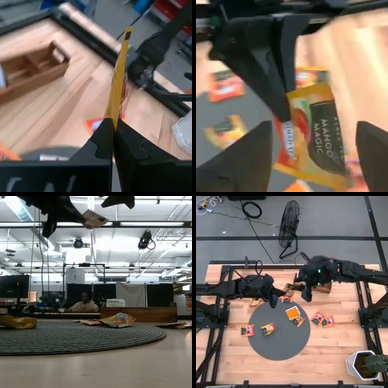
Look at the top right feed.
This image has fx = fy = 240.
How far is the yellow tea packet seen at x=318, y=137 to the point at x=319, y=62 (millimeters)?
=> about 395 millimeters
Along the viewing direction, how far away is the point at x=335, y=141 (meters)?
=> about 0.147 meters
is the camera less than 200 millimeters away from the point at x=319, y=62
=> no
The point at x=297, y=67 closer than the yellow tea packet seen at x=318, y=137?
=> no
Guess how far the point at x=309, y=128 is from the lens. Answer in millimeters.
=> about 163 millimeters
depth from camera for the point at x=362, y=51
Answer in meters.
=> about 0.541 meters
